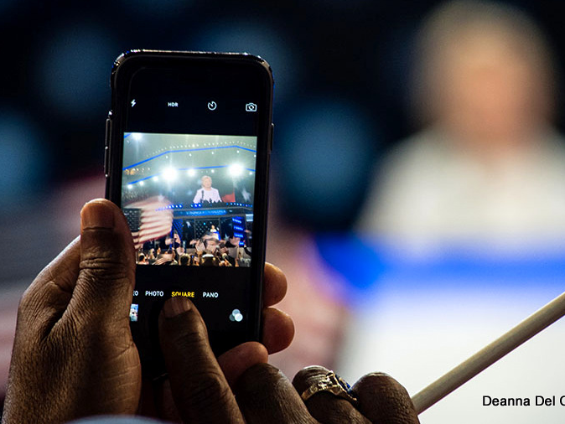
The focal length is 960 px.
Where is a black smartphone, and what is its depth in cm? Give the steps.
Position in the image: (193, 186)
Opposite edges: (185, 53), (215, 352)
Span in pixels = √((215 - 185)² + (352 - 53)²) = 301 px
Real span ≈ 14.1 cm
Distance = focal length · real span / span in pixels = 960 · 14.1 / 301 = 45.0 cm
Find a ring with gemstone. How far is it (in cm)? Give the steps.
Position in the image: (329, 387)
Opposite edges: (310, 385), (351, 390)
Span in pixels = √((351 - 310)² + (390 - 385)²) = 41 px
Real span ≈ 1.6 cm
Distance = focal length · real span / span in pixels = 960 · 1.6 / 41 = 37.5 cm
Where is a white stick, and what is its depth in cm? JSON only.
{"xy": [519, 333], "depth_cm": 36.3}
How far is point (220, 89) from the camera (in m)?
0.463
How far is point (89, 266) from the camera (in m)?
0.369
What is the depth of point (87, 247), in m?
0.373
